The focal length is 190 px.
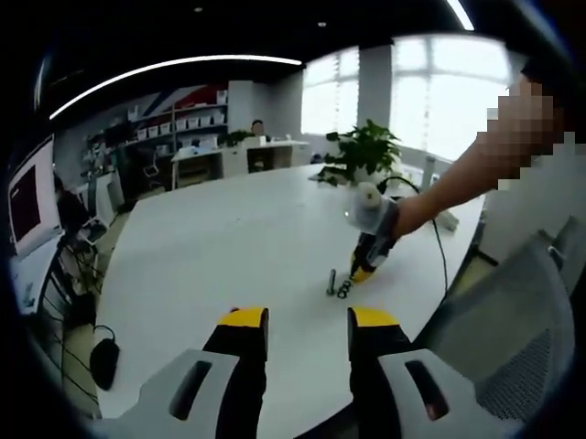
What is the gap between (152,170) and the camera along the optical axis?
11.283ft

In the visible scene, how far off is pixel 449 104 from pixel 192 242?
107.74 inches

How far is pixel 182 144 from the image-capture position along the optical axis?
399.0cm

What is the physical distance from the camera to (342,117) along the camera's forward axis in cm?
301.3

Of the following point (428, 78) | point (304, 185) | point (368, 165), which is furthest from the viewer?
point (428, 78)

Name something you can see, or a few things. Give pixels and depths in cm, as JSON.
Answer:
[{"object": "green potted plant", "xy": [364, 155], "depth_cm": 88.3}]

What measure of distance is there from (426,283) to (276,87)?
228.68 inches

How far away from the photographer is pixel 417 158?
2124 millimetres

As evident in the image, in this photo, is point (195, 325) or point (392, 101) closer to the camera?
point (195, 325)

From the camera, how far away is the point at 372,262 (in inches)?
13.11

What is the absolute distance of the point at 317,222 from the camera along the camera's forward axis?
617mm

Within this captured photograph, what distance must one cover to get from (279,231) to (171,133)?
16.871ft

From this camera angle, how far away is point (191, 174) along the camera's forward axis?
3887 mm

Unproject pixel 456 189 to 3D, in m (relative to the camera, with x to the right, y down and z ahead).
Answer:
(0.248, -0.055, 0.245)

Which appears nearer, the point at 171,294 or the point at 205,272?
the point at 171,294

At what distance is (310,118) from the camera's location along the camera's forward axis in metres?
3.70

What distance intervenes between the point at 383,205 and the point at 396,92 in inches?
105.19

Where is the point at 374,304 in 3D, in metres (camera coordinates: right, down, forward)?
(0.133, 0.156, 0.333)
